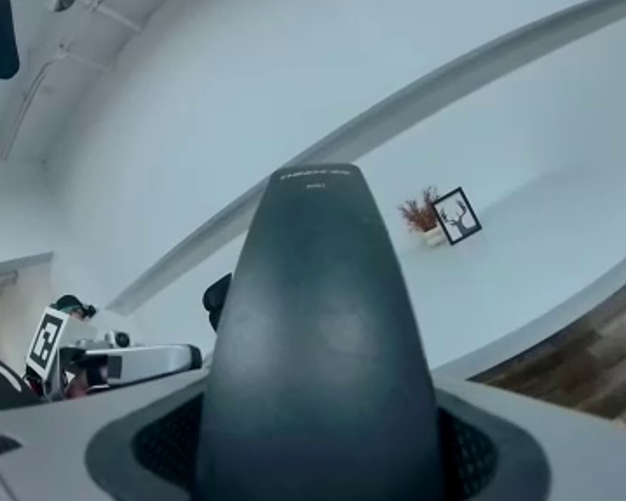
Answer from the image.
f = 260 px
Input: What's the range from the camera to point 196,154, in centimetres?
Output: About 139.7 centimetres from the camera.
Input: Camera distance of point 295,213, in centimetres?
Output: Roughly 11.4 centimetres from the viewpoint.
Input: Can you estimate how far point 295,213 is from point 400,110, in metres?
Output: Roughly 1.386 metres in a straight line.
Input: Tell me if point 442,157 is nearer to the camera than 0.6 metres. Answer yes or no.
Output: no
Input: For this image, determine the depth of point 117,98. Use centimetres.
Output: Roughly 148.2 centimetres from the viewpoint.
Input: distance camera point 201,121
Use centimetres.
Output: The depth is 135.1 centimetres.
